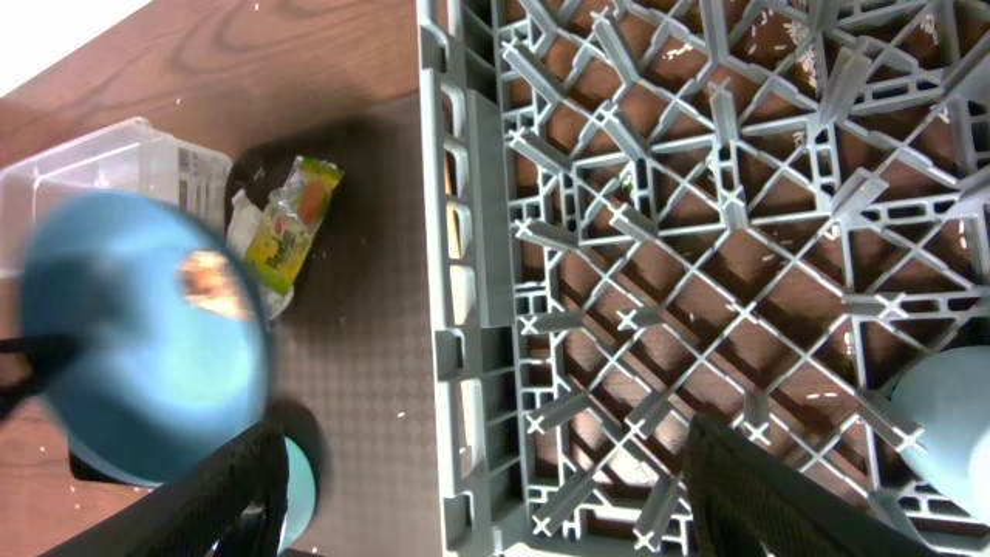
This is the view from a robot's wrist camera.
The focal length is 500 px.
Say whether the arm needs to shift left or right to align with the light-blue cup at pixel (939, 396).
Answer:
right
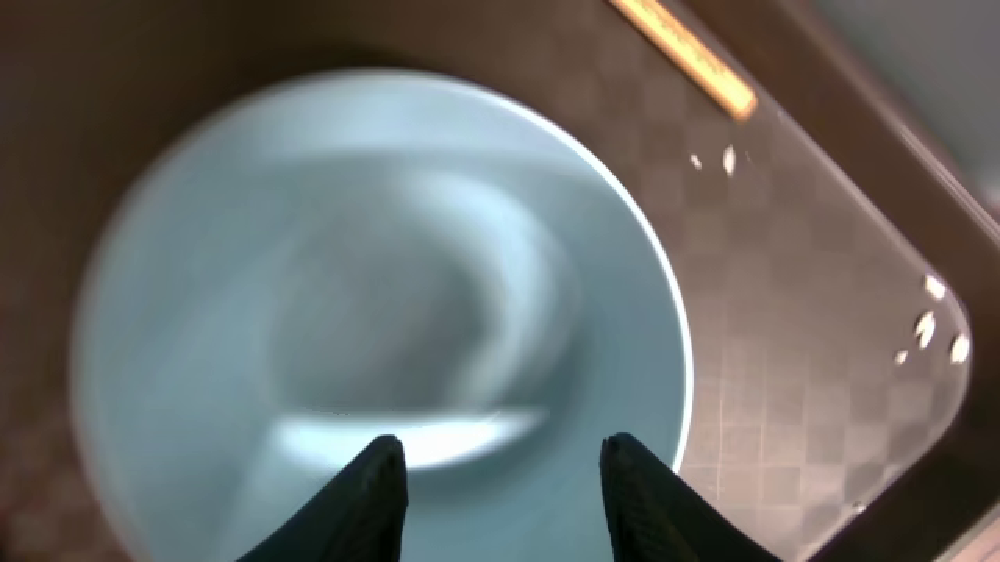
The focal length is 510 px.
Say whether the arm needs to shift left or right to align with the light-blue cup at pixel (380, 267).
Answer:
left
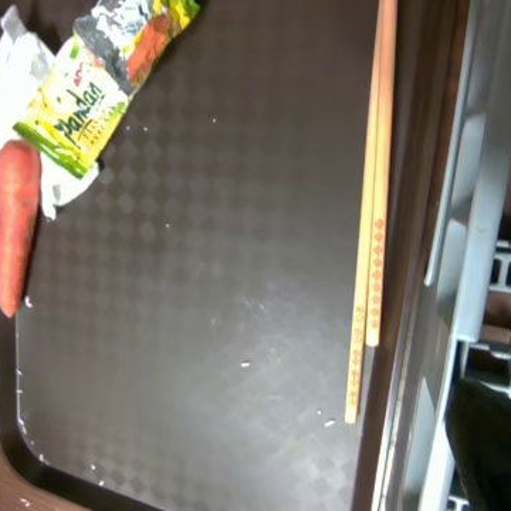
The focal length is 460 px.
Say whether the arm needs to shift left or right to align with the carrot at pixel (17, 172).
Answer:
left
